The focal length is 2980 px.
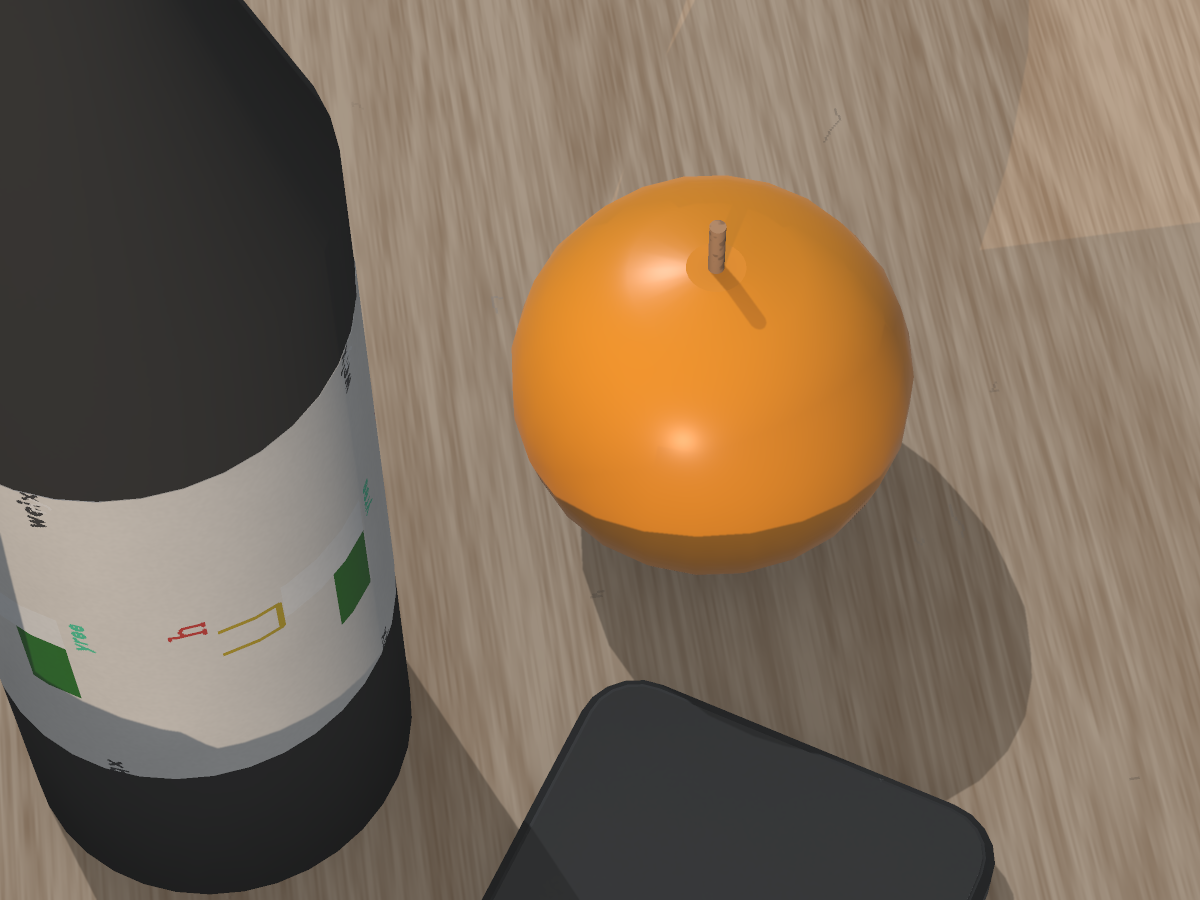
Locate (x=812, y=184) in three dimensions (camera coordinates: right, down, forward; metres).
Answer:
(0.038, -0.047, 0.527)

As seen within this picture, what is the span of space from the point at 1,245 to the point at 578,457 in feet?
0.462

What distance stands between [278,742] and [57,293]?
0.109 meters

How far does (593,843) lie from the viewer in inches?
17.70

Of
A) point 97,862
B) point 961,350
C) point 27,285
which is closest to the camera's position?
point 27,285

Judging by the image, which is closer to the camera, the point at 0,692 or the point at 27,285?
the point at 27,285

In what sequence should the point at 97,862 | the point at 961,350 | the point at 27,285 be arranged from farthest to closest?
the point at 961,350
the point at 97,862
the point at 27,285

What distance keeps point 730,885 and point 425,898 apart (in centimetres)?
4.7

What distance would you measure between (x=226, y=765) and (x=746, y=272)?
4.17 inches

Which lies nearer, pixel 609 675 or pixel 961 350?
pixel 609 675

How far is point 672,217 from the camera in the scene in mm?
452

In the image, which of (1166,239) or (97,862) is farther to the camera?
(1166,239)

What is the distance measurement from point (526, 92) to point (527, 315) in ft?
0.293

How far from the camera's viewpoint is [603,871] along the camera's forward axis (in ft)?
1.467

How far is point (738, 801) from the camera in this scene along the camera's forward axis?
453 millimetres

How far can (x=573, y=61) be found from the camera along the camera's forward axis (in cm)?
54.2

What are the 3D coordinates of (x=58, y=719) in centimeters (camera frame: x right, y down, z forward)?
(-7.5, 3.8, 41.4)

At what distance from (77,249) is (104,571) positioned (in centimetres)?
5.9

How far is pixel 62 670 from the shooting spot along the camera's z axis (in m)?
0.399

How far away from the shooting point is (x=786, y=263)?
1.467ft

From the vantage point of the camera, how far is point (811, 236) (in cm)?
45.3

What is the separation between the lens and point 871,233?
0.521 meters

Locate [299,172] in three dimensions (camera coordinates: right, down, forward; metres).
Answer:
(-0.035, -0.032, 0.343)
